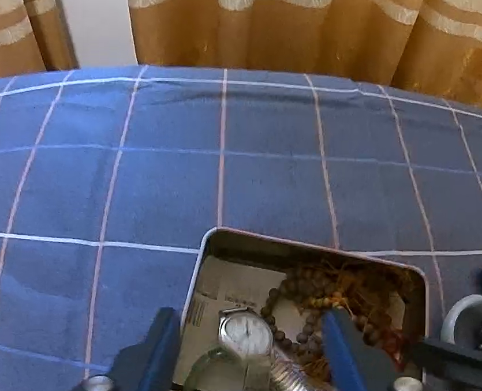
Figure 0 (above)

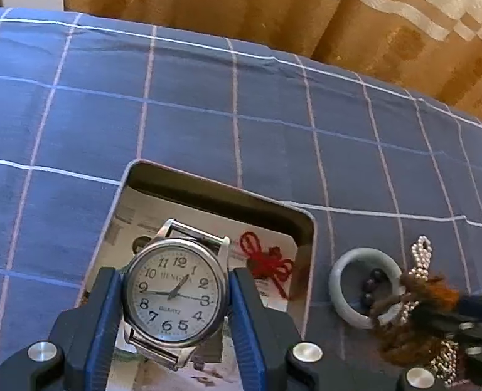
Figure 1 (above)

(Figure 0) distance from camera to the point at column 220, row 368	21 centimeters
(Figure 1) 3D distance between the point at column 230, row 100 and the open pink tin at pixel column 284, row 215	15 centimeters
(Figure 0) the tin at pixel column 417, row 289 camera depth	21 centimeters
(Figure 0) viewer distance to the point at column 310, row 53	67 centimeters
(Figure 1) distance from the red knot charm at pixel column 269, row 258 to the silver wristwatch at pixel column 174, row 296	20 centimeters
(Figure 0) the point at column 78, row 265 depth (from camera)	24 centimeters
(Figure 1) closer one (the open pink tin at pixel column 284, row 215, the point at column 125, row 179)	the point at column 125, row 179
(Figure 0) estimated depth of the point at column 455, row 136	34 centimeters
